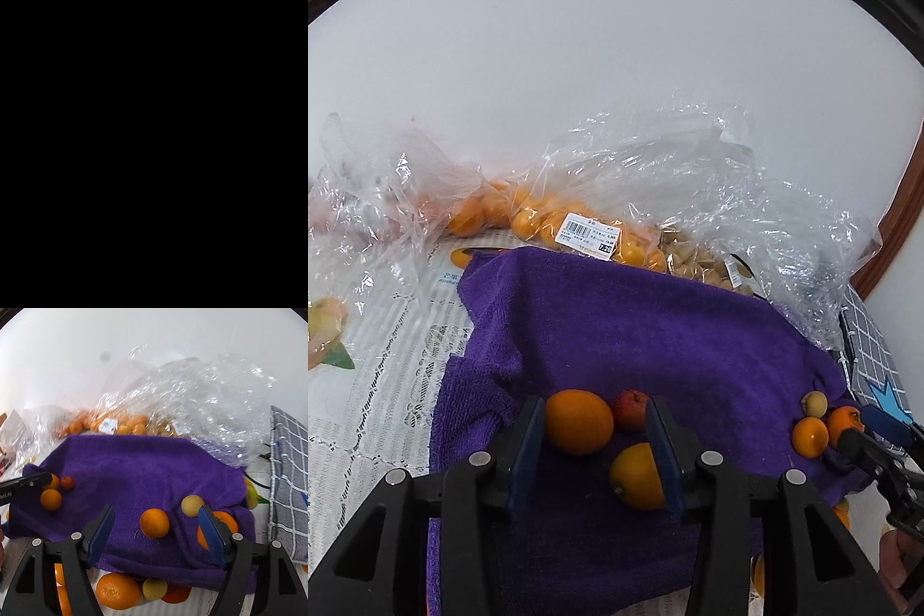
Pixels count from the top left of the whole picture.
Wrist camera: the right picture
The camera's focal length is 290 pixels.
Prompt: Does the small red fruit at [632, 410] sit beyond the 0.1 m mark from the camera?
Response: yes

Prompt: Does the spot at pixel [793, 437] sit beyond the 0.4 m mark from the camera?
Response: no

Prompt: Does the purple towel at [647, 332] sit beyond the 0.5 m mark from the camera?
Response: no

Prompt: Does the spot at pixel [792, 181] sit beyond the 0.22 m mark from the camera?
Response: yes

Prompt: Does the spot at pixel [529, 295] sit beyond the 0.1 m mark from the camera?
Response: yes

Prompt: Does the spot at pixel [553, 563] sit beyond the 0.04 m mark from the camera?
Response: yes

